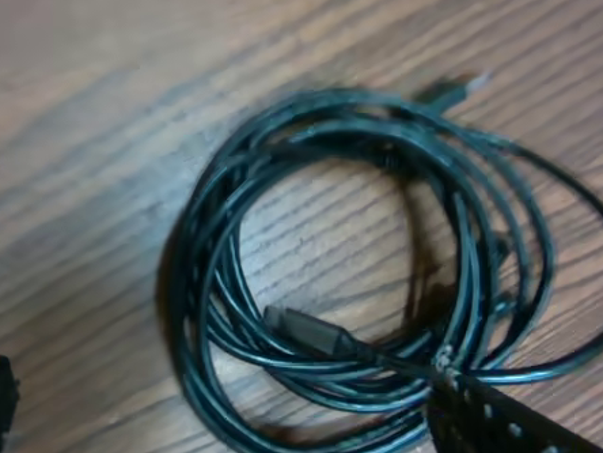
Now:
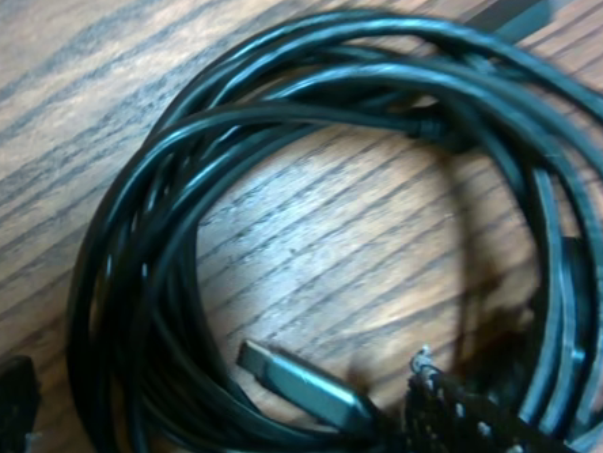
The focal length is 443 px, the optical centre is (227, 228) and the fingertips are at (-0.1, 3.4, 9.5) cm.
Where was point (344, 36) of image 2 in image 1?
[335, 105]
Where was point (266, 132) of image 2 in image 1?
[287, 161]
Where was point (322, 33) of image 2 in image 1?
[322, 103]
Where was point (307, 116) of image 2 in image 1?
[313, 153]
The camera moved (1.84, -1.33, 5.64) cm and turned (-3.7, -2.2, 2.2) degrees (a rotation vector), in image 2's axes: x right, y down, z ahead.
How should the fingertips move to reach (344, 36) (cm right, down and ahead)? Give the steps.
Same point in image 1: (335, 105)
Lens distortion: small, but there's too little parallax to triangulate reliably
Estimated depth ≈ 11.1 cm
Right of the camera = (x - centre x) * depth / focal length = (344 - 227) * 11.1 / 443 = 2.9 cm
Down from the camera = (y - centre y) * depth / focal length = (36 - 228) * 11.1 / 443 = -4.8 cm
Offset = (right, down, depth) - fingertips = (2.9, -4.8, 11.1) - (-0.1, 3.4, 9.5) = (3.0, -8.2, 1.6) cm
Is that point where the fingertips would close? no
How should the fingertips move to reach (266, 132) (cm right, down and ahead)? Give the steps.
Same point in image 1: (287, 161)
Lens distortion: small
Corrected for the turn = (287, 161) rotated by (3.7, 2.2, -2.2) degrees = (302, 128)
Disparity in x = 302 - 266 = 36 px
Pixels from centre = 302 - 227 = 75 px
Depth = (focal length * move right - pixels from centre * move ahead) / disparity = (443 * 1.84 - 75 * 5.64) / 36 = (815.12 - 423) / 36 = 392.12 / 36 = 10.9 cm
Right of the camera = (x - centre x) * depth / focal length = (266 - 227) * 10.9 / 443 = 1.0 cm
Down from the camera = (y - centre y) * depth / focal length = (132 - 228) * 10.9 / 443 = -2.4 cm
Offset = (right, down, depth) - fingertips = (1.0, -2.4, 10.9) - (-0.1, 3.4, 9.5) = (1.1, -5.8, 1.4) cm
Is that point where the fingertips would close? no
